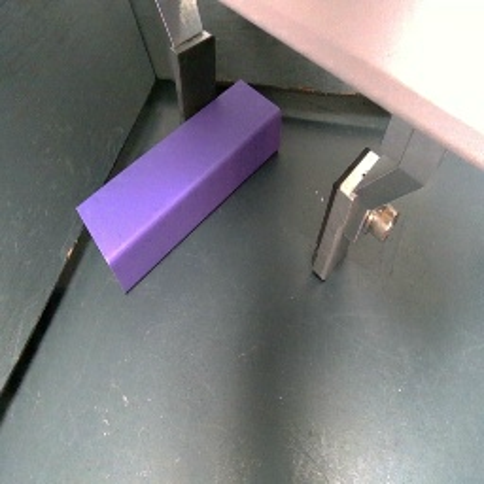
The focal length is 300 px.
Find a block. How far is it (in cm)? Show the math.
Location: (150, 207)
Opposite edges: (101, 250), (263, 97)
Apparent span = sqrt((263 - 101)^2 + (250 - 97)^2) = 223 px
True span ≈ 9.9 cm
Distance = focal length * true span / apparent span = 300 * 9.9 / 223 = 13.3 cm
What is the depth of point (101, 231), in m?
0.123
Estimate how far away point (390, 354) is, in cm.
11.4
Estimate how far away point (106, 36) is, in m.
0.171
